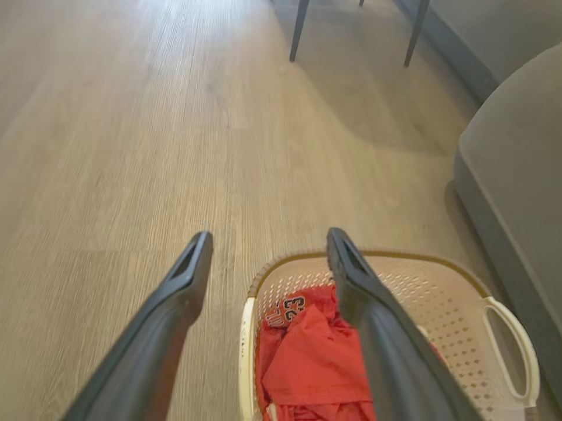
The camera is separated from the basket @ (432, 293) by 40 cm.
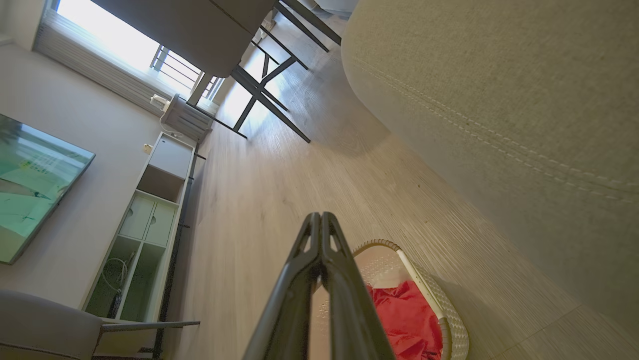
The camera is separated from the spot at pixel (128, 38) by 337 cm.
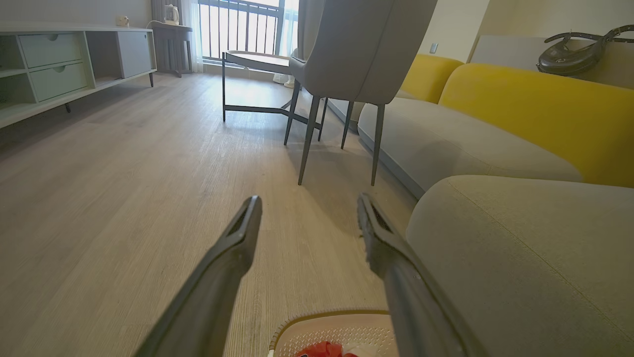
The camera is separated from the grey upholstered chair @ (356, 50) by 91 cm.
